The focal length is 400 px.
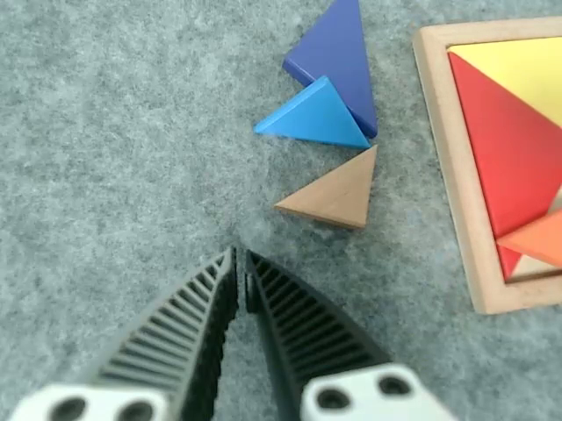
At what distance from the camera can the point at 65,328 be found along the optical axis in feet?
0.445

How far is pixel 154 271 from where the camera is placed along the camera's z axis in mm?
142

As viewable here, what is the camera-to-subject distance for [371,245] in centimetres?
15.1

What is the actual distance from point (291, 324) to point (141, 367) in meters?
0.035

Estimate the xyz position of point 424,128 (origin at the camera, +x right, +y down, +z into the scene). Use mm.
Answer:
(58, -36, 161)

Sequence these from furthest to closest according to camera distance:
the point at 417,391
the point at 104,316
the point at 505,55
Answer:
the point at 505,55 > the point at 104,316 > the point at 417,391

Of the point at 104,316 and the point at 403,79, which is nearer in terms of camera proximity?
the point at 104,316

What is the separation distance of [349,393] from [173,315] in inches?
1.93

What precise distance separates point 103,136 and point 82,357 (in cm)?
7.9

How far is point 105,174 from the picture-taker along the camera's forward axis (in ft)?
0.483

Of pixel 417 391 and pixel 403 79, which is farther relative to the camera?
pixel 403 79

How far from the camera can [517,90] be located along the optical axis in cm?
16.0

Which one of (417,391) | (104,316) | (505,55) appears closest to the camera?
(417,391)

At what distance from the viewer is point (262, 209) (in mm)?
150

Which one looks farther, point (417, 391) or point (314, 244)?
point (314, 244)

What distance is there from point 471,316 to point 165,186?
0.406ft

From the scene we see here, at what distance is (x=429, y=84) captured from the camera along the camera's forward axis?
162 millimetres

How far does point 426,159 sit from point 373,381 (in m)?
0.108

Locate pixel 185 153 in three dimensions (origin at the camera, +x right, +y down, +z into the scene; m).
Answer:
(-0.036, -0.024, 0.151)

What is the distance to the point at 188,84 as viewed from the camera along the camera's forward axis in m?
0.157

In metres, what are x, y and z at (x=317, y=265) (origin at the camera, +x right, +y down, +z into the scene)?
(0.014, 0.018, 0.148)

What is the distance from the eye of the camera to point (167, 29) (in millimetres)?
161
